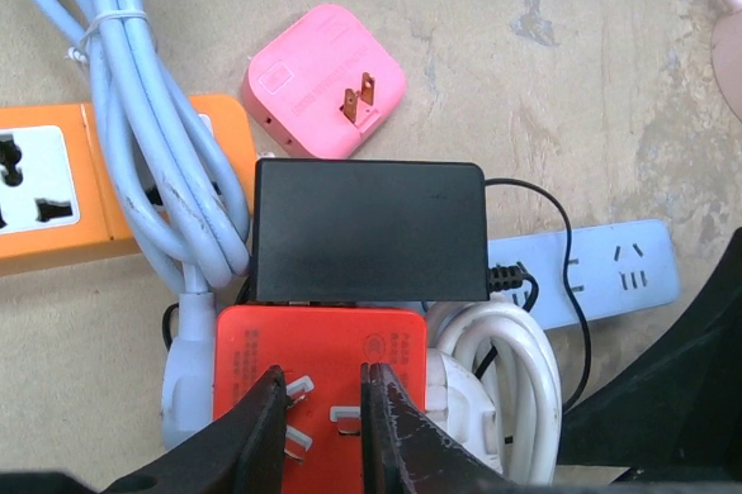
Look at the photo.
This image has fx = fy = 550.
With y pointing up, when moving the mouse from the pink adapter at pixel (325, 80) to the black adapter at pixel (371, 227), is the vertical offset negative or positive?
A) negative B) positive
A
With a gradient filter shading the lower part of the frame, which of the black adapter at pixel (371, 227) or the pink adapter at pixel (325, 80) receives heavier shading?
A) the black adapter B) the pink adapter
A
